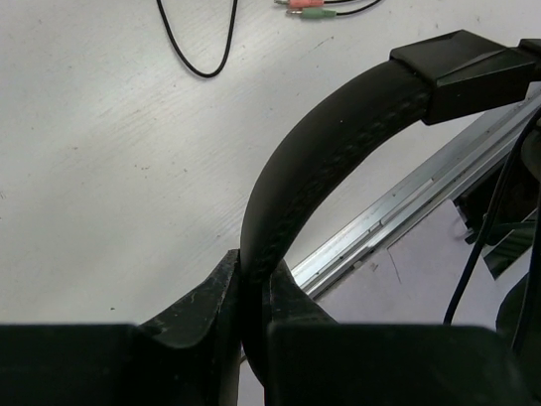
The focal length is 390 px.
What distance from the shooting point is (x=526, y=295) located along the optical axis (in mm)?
158

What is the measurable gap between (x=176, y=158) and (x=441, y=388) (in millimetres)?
330

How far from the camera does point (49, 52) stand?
0.310 m

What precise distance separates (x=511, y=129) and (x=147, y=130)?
0.382m

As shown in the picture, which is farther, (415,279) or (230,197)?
(415,279)

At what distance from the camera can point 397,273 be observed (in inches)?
15.86

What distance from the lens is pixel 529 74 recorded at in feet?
0.287

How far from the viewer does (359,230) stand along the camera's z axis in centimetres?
39.2

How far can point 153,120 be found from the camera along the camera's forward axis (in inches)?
13.13

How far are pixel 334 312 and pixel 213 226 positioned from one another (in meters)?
0.149

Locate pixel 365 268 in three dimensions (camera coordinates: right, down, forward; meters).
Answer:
(0.096, 0.067, 0.393)

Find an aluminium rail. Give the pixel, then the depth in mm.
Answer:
(407, 205), 404 mm

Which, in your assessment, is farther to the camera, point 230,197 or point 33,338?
point 230,197

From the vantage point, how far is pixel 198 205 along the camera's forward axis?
0.348 m

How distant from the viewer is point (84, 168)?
0.322m

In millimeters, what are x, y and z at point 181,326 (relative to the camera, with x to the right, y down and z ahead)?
(-18, 24, 76)

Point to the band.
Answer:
[327,144]

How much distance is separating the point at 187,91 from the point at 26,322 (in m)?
0.236

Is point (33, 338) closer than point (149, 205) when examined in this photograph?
Yes
